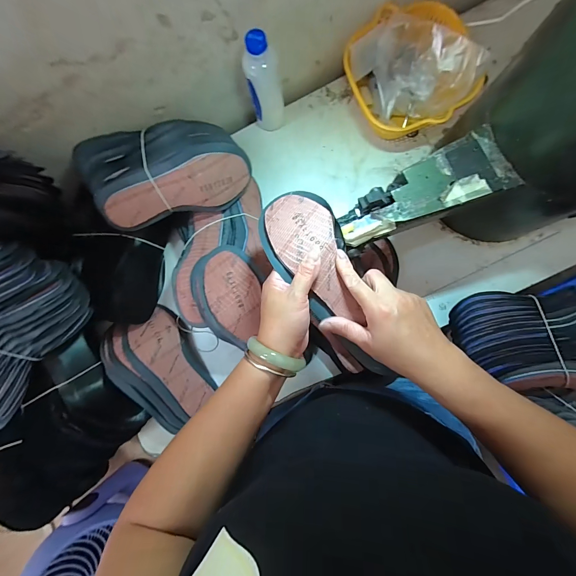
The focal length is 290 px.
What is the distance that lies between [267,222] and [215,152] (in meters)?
0.185

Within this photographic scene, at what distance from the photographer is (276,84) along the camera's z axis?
50.3 centimetres

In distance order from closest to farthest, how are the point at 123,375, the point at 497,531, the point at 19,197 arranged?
the point at 497,531 < the point at 19,197 < the point at 123,375

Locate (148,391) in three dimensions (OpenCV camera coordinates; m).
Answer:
(-0.245, 0.182, 0.509)

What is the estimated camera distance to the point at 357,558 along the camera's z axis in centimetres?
26.6

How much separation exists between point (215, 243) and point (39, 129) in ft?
1.008

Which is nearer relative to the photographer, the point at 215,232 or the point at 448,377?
the point at 448,377

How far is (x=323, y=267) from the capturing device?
33.5cm

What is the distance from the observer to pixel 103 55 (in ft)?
1.266

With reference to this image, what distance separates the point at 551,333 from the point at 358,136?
46.8 centimetres

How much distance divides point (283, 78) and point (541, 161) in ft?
1.463

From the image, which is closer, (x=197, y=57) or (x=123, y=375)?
(x=197, y=57)

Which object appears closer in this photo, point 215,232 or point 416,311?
point 416,311

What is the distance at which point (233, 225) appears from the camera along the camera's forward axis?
50.5 cm

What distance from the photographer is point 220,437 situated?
292 mm

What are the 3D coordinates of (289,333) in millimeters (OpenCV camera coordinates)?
(1, 48, 306)

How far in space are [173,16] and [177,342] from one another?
0.482 metres

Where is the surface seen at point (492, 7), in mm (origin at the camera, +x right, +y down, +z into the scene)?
(392, -538, 557)

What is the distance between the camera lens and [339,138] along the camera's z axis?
56.7cm

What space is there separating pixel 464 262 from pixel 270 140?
1.439 ft

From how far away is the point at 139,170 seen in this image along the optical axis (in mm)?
441

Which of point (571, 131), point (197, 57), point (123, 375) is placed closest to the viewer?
point (571, 131)

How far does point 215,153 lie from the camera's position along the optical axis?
0.440 metres
